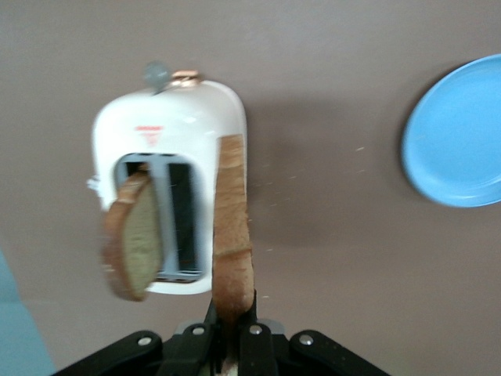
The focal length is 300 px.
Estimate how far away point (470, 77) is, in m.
0.373
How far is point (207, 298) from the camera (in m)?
0.557
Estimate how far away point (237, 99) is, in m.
0.396
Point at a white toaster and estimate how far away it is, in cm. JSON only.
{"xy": [169, 128], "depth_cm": 26.7}
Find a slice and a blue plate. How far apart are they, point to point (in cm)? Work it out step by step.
Slice: pixel (133, 242), depth ≈ 26.2 cm
Blue plate: pixel (451, 141), depth ≈ 40.8 cm
Difference across the image ≈ 38.9 cm
Depth difference = 40.8 - 26.2 = 14.6 cm
Straight-line distance = sqrt(difference across the image^2 + depth difference^2) = sqrt(38.9^2 + 14.6^2) = 41.5 cm
